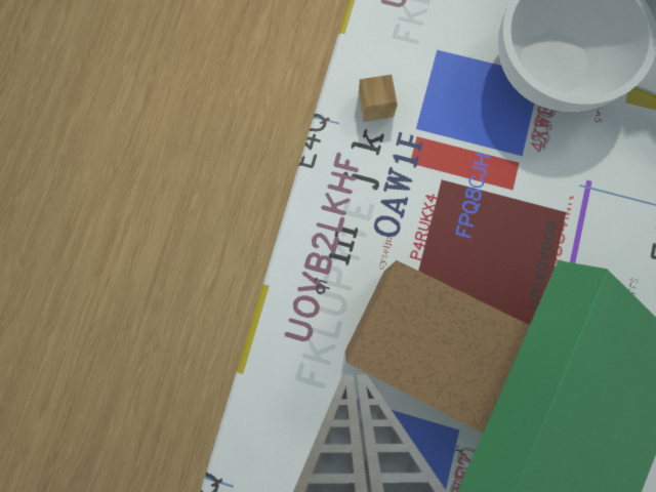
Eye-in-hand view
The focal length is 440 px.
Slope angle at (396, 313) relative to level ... 0°
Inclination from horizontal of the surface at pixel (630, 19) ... 80°
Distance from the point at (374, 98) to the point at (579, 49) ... 14.7 cm
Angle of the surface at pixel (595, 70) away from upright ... 54°
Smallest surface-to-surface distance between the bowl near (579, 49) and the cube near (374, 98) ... 6.7 cm
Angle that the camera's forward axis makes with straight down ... 8°
